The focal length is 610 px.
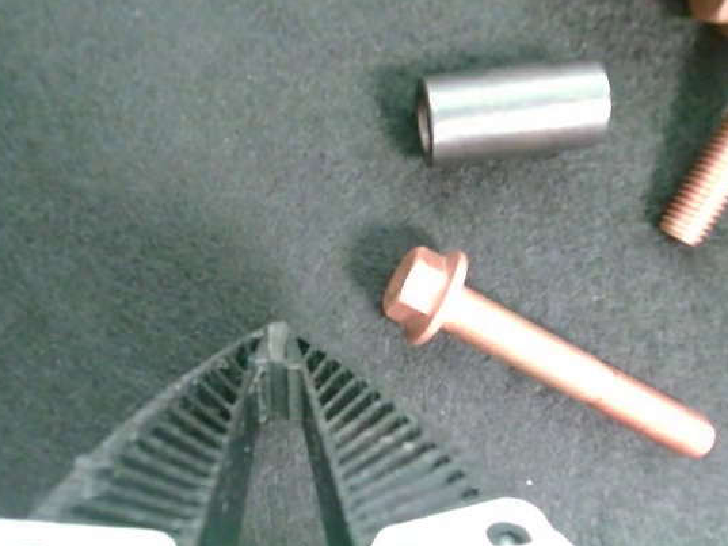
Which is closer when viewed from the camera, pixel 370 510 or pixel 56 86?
pixel 370 510

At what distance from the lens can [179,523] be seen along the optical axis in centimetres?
8.2

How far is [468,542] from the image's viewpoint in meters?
0.08

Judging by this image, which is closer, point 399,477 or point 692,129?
point 399,477

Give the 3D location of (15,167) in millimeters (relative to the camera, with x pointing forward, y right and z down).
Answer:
(156, -89, -27)

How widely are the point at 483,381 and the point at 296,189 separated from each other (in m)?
0.07

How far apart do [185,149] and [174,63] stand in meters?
0.02

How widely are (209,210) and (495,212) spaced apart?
7.4 cm

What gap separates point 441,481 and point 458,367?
7.3 cm

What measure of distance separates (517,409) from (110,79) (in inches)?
5.36

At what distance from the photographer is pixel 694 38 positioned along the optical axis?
0.16 meters

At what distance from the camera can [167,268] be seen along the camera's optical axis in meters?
0.16

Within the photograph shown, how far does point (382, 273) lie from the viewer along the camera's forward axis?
0.524 feet

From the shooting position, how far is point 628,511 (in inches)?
6.51

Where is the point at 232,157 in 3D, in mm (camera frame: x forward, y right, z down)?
(157, -34, -30)

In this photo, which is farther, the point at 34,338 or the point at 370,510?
the point at 34,338

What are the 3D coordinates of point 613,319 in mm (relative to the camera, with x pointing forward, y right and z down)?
(162, 65, 12)

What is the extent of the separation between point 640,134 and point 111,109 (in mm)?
136

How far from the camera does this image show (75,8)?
0.15m

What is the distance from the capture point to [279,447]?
0.544 feet

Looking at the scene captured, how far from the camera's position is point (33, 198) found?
156 millimetres
